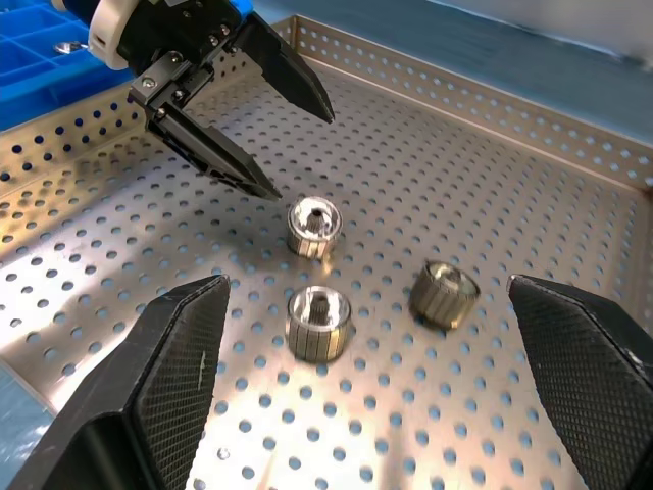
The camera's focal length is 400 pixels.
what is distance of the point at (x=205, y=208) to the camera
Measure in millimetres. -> About 280 millimetres from the camera.
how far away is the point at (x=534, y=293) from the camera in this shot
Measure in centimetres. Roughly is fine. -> 9 centimetres from the camera.
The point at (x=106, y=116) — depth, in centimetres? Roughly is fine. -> Approximately 31 centimetres.
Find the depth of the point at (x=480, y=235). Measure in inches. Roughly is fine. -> Estimated at 12 inches.
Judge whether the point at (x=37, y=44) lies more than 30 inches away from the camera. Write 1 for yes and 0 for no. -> 0
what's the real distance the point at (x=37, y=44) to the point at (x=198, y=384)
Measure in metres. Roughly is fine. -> ~0.41 metres
